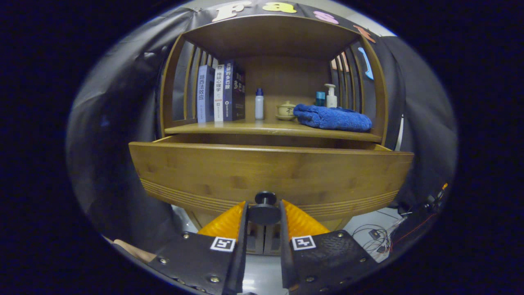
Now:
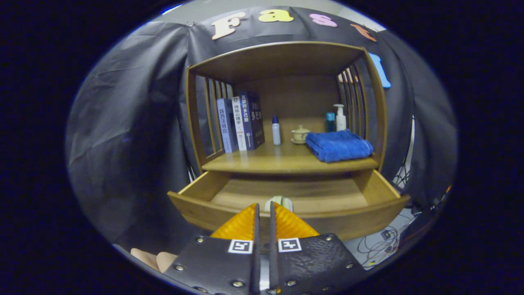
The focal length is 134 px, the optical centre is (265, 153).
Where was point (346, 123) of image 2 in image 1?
[337, 103]
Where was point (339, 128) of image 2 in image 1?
[329, 106]
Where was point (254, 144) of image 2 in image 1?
[232, 114]
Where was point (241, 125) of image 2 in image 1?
[220, 93]
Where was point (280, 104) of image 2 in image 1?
[266, 81]
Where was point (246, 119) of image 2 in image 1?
[227, 86]
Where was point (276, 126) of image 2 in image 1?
[259, 99]
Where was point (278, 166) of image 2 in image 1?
[261, 127]
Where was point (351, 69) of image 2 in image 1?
[346, 53]
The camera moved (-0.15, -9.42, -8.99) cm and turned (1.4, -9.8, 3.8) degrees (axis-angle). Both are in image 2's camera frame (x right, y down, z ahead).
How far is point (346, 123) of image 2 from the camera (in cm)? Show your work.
Same point in image 1: (337, 103)
Lens distortion: too large to triangulate
Depth by eye ≈ 50.4 cm
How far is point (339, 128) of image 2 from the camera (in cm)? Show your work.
Same point in image 1: (329, 106)
Lens distortion: too large to triangulate
Depth by eye ≈ 51.2 cm
